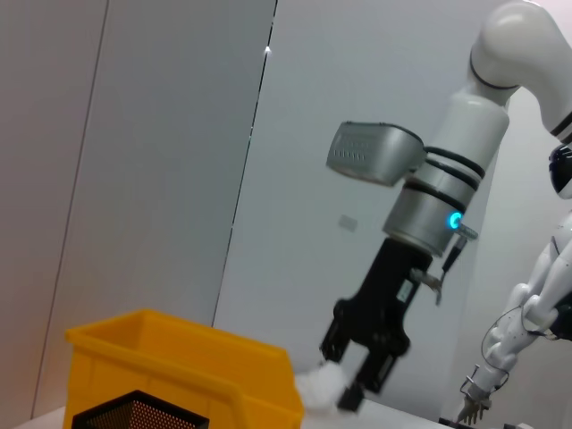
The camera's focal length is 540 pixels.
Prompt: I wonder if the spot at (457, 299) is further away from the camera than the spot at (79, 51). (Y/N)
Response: Y

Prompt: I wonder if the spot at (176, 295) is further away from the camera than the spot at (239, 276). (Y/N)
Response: N

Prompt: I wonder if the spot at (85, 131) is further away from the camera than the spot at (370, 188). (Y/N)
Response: N

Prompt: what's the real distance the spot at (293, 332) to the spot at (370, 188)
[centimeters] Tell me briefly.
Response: Just about 27.6cm.

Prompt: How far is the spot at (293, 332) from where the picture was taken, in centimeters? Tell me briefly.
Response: About 92.8cm from the camera.

